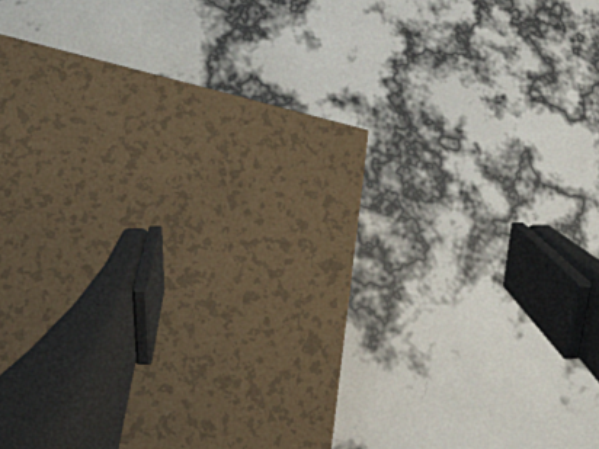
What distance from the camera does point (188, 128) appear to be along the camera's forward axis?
218 millimetres

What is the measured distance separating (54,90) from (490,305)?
0.173 m

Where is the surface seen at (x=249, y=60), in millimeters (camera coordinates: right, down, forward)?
(-19, -63, 271)

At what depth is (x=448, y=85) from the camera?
0.295m

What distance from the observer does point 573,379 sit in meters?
0.273

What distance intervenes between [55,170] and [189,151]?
40 mm

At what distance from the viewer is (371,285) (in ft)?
0.853

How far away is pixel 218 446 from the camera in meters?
0.194

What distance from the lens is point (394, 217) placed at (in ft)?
0.888

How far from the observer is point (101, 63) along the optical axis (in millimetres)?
215

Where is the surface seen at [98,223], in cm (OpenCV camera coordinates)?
(-5.8, 0.0, 20.1)

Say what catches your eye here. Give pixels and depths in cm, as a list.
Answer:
- box (12,230): 19.3 cm

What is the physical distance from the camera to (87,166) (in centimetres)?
20.5
